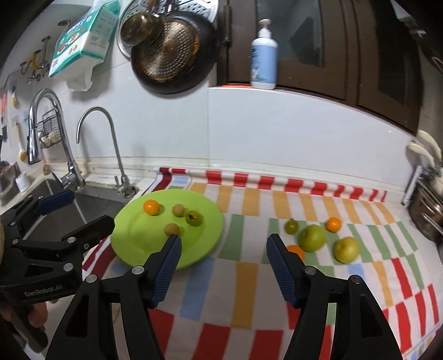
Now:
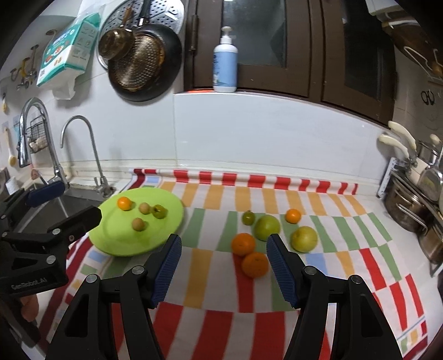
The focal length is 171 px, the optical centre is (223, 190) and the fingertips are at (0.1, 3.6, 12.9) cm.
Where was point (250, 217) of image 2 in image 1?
[294, 226]
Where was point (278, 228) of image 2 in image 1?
[324, 239]
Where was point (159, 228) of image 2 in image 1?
[196, 237]
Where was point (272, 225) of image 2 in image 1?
[320, 236]
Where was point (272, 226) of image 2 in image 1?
[319, 237]
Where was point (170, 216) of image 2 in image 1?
[207, 224]
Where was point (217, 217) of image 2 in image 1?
[258, 225]
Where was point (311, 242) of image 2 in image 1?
[354, 254]
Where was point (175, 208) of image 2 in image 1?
[212, 215]
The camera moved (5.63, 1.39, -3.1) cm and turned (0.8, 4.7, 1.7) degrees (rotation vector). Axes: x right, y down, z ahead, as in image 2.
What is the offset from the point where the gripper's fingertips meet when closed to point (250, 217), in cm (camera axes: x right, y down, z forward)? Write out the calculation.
Same point in image 1: (294, 226)
Lens distortion: too large to triangulate
Depth by eye: about 33.8 cm
Right of the camera = (x - centre x) * depth / focal length = (250 - 223) * 33.8 / 171 = 5.3 cm
Down from the camera = (y - centre y) * depth / focal length = (217 - 190) * 33.8 / 171 = 5.3 cm
From the fingertips = (right, down, depth) - fingertips = (5.3, 5.3, 33.8) - (0.1, 3.6, 12.9) = (5.2, 1.7, 20.9) cm
Is that point where the fingertips would close? no
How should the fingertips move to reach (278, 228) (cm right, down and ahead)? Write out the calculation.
Same point in image 1: (324, 239)
Lens distortion: too large to triangulate
Depth by eye: about 29.3 cm
Right of the camera: about 9.9 cm
Down from the camera: about 6.9 cm
From the fingertips = (right, down, depth) - fingertips = (9.9, 6.9, 29.3) - (0.1, 3.6, 12.9) = (9.8, 3.3, 16.4) cm
Is that point where the fingertips would close? no
